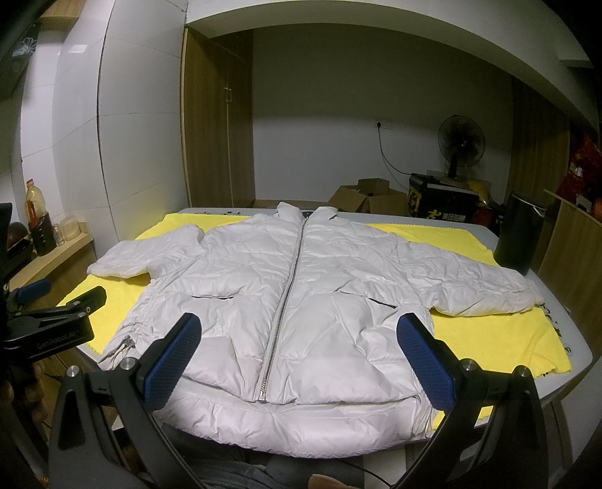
Q: The yellow-clothed table at (x=489, y=339): less than 200 mm from camera? (yes/no)
A: No
Q: Compare the depth of the spot at pixel (x=458, y=230) and the spot at pixel (x=301, y=440). Which is farther?
A: The spot at pixel (x=458, y=230)
Q: Which is more close to camera, the spot at pixel (x=292, y=370) or the spot at pixel (x=453, y=148)?
A: The spot at pixel (x=292, y=370)
Q: Camera-wise, the spot at pixel (x=177, y=414) or the spot at pixel (x=196, y=181), which is closer?
A: The spot at pixel (x=177, y=414)
